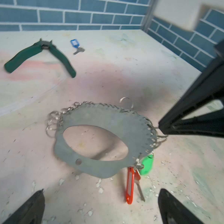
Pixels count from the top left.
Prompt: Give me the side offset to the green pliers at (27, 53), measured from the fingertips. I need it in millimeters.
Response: Approximately 182mm to the left.

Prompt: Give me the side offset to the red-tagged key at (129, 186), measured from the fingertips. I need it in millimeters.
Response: Approximately 46mm to the right.

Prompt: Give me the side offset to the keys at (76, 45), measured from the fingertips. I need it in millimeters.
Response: Approximately 74mm to the left.

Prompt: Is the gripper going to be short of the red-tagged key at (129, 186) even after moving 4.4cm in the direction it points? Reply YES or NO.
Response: YES.

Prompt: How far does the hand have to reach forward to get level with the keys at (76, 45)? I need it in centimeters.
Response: 42.2cm in the pointing direction.

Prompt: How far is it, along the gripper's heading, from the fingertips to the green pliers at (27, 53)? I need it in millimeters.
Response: 303mm forward.

